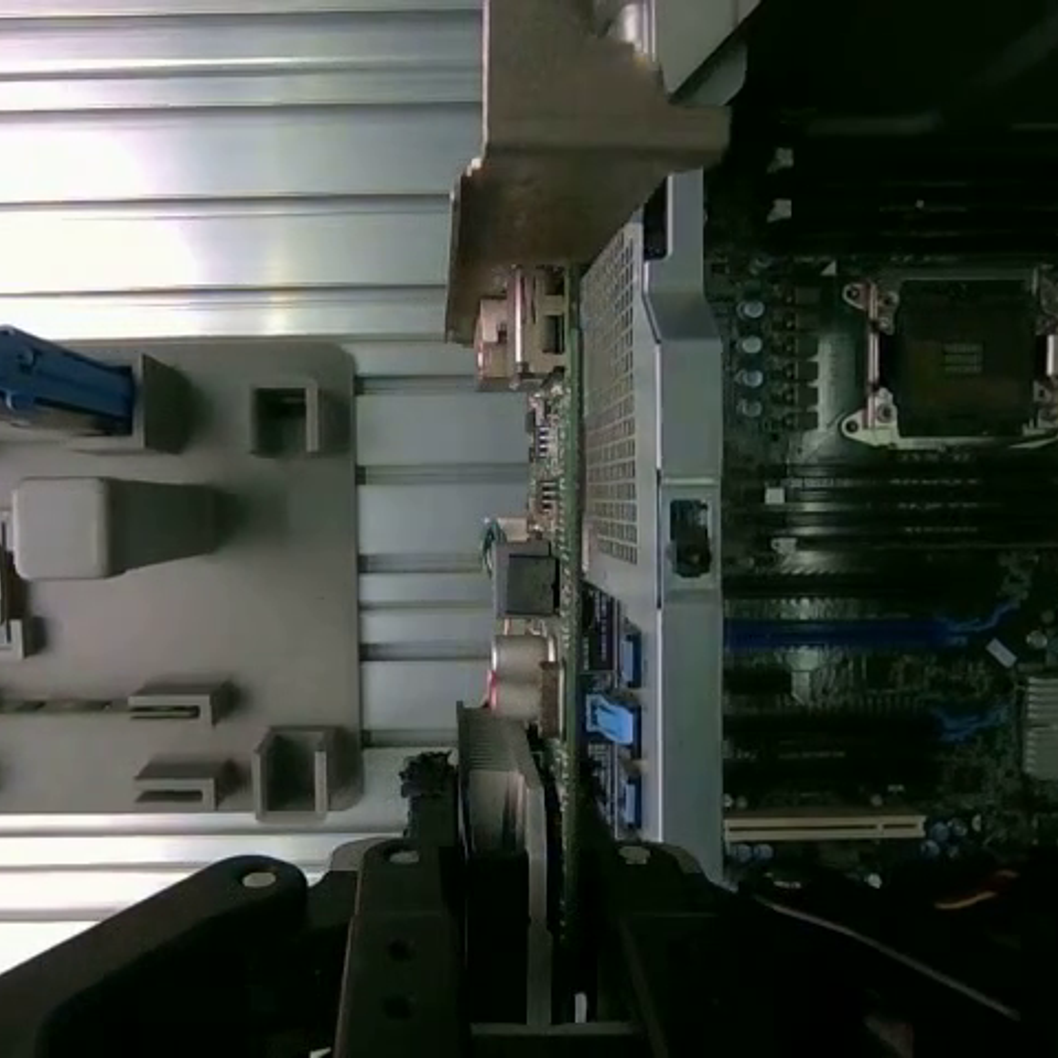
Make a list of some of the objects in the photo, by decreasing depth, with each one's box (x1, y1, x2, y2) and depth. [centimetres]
1. gray plastic block: [251, 727, 342, 820], 37.2 cm
2. gray plastic block: [134, 760, 238, 811], 36.6 cm
3. gray plastic block: [128, 683, 234, 727], 36.3 cm
4. gray plastic block: [249, 381, 328, 458], 36.2 cm
5. gray plastic block: [71, 355, 196, 456], 36.2 cm
6. gray plastic block: [11, 476, 218, 582], 24.3 cm

